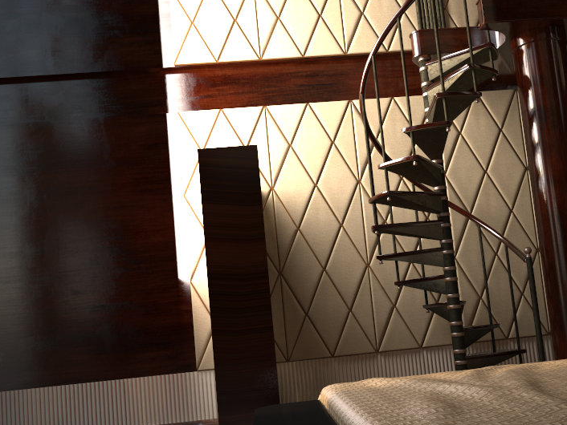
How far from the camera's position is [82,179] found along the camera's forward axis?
16.1 feet

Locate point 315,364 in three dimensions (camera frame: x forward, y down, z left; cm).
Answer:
(473, 102, -21)

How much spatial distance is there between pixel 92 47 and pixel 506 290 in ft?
10.9

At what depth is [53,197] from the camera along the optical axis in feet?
16.0

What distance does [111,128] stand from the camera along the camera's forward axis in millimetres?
4973

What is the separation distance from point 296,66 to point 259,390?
2.55 m

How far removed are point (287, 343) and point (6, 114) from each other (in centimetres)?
249

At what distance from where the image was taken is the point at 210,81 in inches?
201

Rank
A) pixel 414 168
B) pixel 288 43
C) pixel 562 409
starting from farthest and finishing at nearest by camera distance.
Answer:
1. pixel 288 43
2. pixel 414 168
3. pixel 562 409

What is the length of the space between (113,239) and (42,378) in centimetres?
101

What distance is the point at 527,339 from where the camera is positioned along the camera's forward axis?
15.7ft

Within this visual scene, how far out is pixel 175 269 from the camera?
483cm

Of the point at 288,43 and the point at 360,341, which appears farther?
the point at 288,43

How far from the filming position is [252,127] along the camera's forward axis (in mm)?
4965

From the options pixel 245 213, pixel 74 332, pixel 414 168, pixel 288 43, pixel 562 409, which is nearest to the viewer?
pixel 562 409

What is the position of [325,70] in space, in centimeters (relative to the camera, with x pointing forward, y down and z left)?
(515, -102, -31)

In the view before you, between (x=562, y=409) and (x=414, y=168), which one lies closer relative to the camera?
(x=562, y=409)

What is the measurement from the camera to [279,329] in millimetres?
4748

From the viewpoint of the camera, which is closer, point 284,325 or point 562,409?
point 562,409

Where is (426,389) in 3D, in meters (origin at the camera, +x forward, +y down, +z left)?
(2.07, 0.52, -0.42)

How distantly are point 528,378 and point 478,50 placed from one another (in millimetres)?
2699

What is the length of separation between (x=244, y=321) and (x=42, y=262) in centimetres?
189

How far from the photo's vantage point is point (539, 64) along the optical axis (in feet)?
13.5
